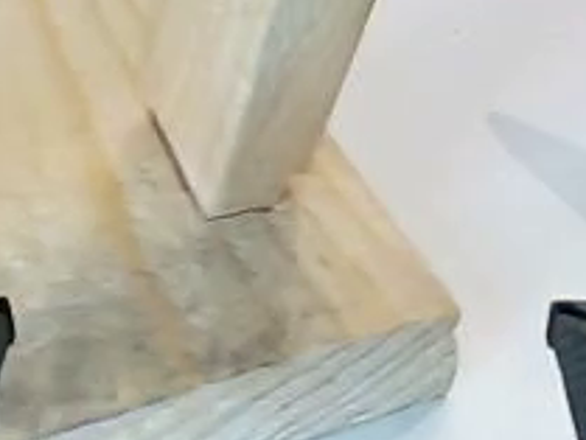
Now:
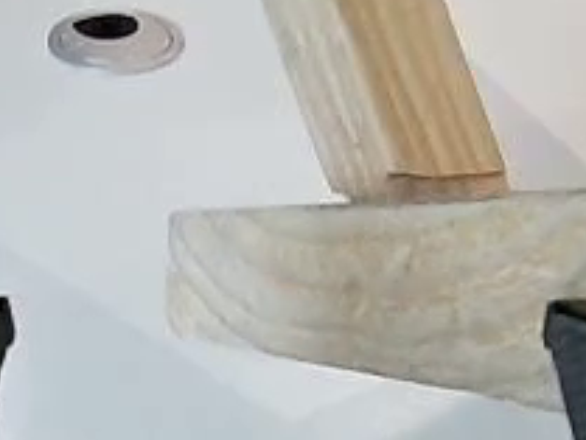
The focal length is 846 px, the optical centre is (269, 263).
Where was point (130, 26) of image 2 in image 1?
out of view
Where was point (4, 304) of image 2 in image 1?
on the gripper
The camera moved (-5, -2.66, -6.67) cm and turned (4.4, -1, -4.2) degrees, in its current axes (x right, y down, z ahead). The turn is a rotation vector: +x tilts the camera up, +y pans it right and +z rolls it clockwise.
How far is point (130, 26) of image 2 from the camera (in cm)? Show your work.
Same point in image 1: out of view, so can't triangulate
Estimated depth ≈ 38.0 cm
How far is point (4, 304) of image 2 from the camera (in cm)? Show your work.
Same point in image 1: it moves with the camera, so can't triangulate
Estimated depth ≈ 9.9 cm
